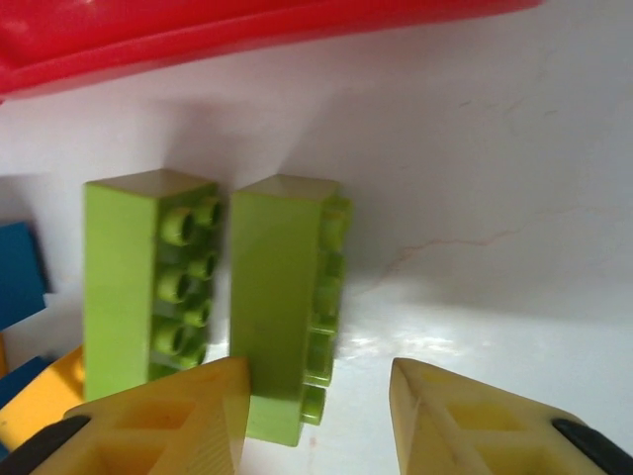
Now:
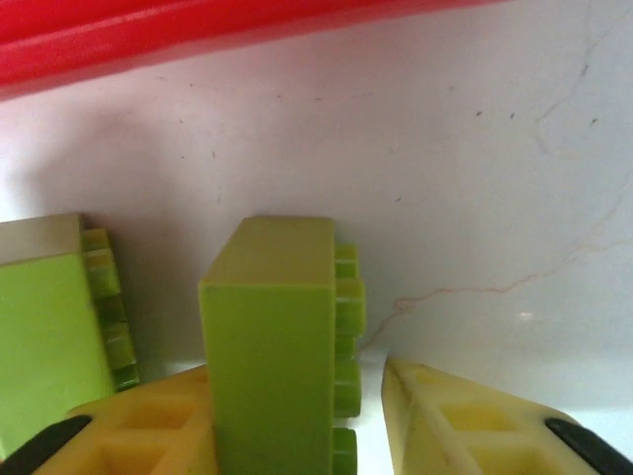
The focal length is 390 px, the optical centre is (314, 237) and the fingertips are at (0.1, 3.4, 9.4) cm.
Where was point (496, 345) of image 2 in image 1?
[480, 288]
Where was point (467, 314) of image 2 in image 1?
[456, 261]
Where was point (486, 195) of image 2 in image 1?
[469, 167]
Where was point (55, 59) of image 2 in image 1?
[164, 49]
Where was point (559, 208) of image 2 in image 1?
[525, 178]
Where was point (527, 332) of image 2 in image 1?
[506, 274]
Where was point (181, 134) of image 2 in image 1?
[252, 115]
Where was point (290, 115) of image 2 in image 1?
[328, 100]
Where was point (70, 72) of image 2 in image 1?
[172, 57]
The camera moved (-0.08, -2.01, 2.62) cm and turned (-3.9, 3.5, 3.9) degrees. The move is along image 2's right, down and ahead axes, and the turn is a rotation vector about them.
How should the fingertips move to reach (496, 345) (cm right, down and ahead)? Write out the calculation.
Same point in image 1: (480, 288)
Lens distortion: small
Corrected for the turn = (480, 288) rotated by (3.9, -3.5, -3.9) degrees = (454, 250)
Shift in y = 250 − 345 = -95 px
Pixels from centre = 250 − 237 = 13 px
Depth = (focal length × move down − pixels from centre × move ahead) / shift = (390 × (-2.01) − 13 × 2.62) / (-95) = (-783.9 − 34.06) / (-95) = -817.96 / (-95) = 8.6 cm
Right of the camera = (x − centre x) × depth / focal length = (496 − 314) × 8.6 / 390 = 4.0 cm
Down from the camera = (y − centre y) × depth / focal length = (345 − 237) × 8.6 / 390 = 2.4 cm
From the fingertips = (right, down, depth) − fingertips = (4.0, 2.4, 8.6) − (0.1, 3.4, 9.4) = (3.9, -1.0, -0.8) cm
Would closing now pinch that exact spot? maybe
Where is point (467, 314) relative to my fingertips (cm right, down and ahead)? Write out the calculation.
Same point in image 1: (456, 261)
Lens distortion: small
Corrected for the turn = (456, 261) rotated by (3.9, -3.5, -3.9) degrees = (430, 226)
Shift in y = 226 − 314 = -88 px
Pixels from centre = 226 − 237 = -11 px
Depth = (focal length × move down − pixels from centre × move ahead) / shift = (390 × (-2.01) − (-11) × 2.62) / (-88) = (-783.9 − (-28.82)) / (-88) = -755.08 / (-88) = 8.6 cm
Right of the camera = (x − centre x) × depth / focal length = (467 − 314) × 8.6 / 390 = 3.4 cm
Down from the camera = (y − centre y) × depth / focal length = (314 − 237) × 8.6 / 390 = 1.7 cm
From the fingertips = (right, down, depth) − fingertips = (3.4, 1.7, 8.6) − (0.1, 3.4, 9.4) = (3.3, -1.7, -0.8) cm
Would closing now pinch that exact spot? no
